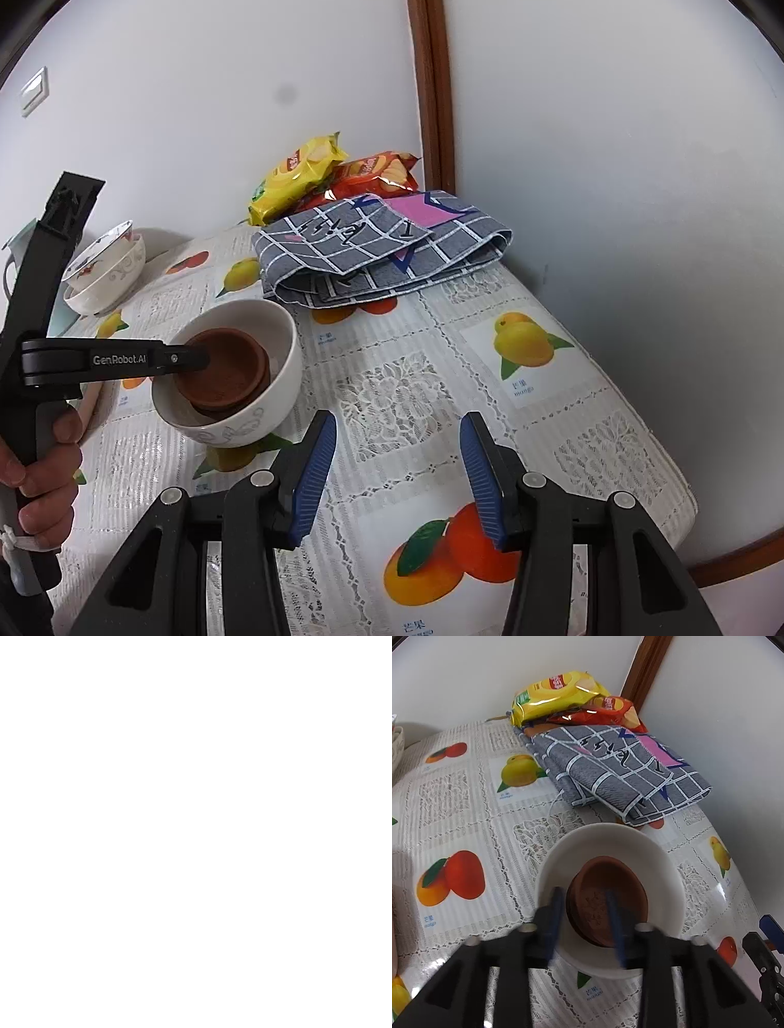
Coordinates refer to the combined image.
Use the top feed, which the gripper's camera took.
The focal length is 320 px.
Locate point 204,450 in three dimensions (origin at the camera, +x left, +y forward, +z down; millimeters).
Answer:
(149, 202, 102)

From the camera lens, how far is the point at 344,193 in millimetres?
447

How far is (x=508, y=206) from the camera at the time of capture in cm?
47.6

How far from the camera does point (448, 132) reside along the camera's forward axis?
1.781 feet

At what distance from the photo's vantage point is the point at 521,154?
39.5 centimetres

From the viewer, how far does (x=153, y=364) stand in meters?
0.12

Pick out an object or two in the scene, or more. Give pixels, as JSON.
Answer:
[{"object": "white bowl", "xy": [284, 344]}]

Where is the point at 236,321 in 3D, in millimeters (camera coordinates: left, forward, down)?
(129, 241, 1)

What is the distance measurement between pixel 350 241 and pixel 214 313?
0.17 metres

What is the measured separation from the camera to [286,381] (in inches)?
7.27

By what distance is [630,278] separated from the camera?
0.28 m

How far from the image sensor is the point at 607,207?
0.28 meters

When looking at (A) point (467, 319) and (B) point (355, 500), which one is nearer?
(B) point (355, 500)

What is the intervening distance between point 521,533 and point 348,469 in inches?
5.94

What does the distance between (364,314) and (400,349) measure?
58 mm

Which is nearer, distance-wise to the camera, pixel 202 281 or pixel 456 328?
pixel 456 328

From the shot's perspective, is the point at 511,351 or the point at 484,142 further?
the point at 484,142

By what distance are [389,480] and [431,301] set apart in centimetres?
17.4
